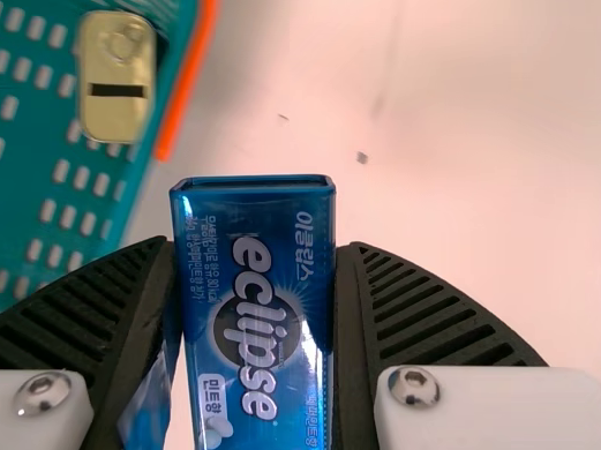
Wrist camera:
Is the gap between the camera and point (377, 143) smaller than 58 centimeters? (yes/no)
yes

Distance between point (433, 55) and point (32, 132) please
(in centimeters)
33.6 centimeters

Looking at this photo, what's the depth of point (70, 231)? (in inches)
15.7 inches

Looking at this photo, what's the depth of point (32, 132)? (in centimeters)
38.4 centimeters

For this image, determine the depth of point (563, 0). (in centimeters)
30.8 centimeters

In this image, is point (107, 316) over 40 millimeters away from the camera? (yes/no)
yes

